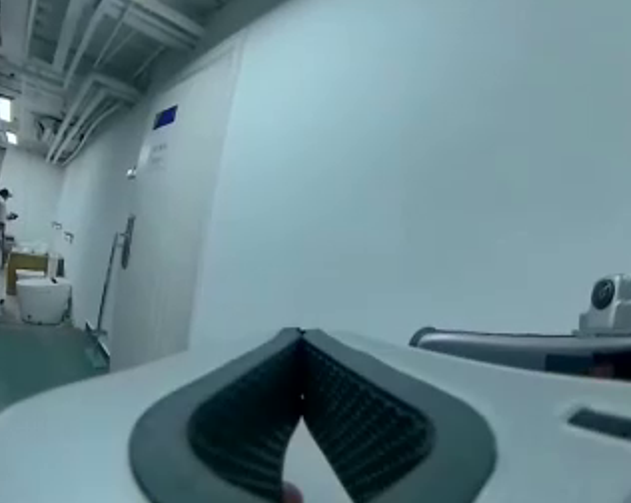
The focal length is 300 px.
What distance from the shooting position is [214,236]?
1201 millimetres

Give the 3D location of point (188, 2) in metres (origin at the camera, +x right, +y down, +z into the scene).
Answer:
(-0.852, -1.623, 1.468)

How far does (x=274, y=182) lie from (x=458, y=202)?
61.2 cm

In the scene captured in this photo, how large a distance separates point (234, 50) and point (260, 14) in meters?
0.232

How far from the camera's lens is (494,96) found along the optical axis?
59.9cm

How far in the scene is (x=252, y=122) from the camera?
44.49 inches

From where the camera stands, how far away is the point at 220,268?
115.8cm

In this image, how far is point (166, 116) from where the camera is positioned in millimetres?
1667

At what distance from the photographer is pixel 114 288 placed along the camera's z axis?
200.7 cm

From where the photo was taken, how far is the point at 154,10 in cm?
125.4

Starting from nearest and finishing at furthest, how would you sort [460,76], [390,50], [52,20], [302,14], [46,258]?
[460,76], [390,50], [302,14], [52,20], [46,258]

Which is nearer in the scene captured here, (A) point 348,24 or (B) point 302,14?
(A) point 348,24

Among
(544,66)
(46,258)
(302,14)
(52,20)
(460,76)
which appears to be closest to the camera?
(544,66)

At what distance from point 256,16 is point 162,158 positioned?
986mm

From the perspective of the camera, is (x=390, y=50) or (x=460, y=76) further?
(x=390, y=50)

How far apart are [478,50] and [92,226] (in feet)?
11.471

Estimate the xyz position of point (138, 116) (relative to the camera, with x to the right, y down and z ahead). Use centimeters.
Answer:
(-155.2, -112.3, 219.4)

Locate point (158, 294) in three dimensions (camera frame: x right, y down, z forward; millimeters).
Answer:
(-793, 243, 1455)

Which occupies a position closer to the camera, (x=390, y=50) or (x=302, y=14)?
(x=390, y=50)

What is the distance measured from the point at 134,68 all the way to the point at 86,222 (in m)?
1.868

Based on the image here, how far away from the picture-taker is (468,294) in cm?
64.0

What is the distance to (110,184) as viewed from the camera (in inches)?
95.79

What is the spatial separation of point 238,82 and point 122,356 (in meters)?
1.772
